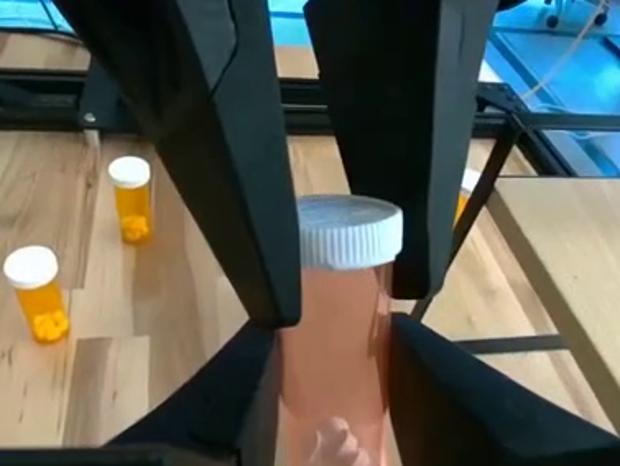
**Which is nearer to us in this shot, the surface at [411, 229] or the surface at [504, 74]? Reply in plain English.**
The surface at [411, 229] is nearer the lens.

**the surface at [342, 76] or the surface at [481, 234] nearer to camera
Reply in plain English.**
Should be the surface at [342, 76].

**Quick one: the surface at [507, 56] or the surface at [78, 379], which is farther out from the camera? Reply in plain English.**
The surface at [507, 56] is the farther one.

